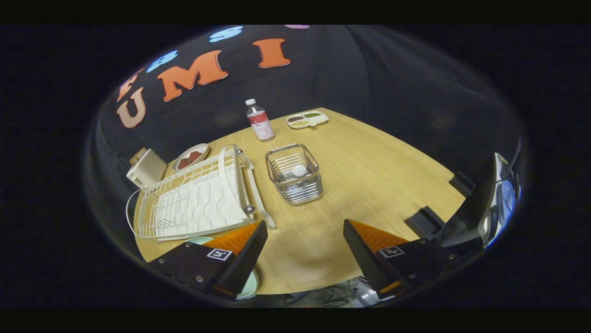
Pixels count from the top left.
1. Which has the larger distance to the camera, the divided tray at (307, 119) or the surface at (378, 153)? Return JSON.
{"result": "divided tray at (307, 119)"}
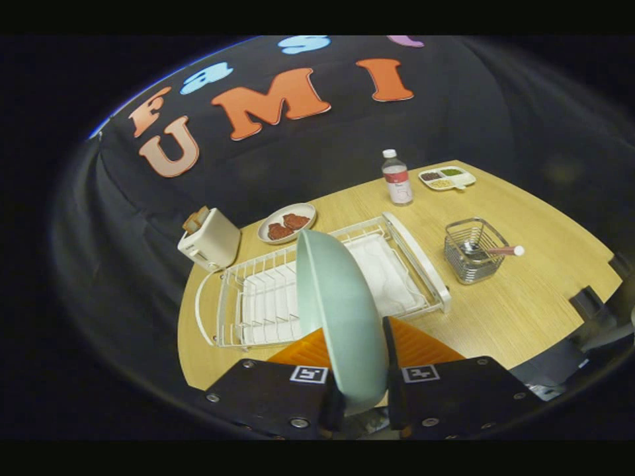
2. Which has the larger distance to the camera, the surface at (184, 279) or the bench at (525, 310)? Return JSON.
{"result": "surface at (184, 279)"}
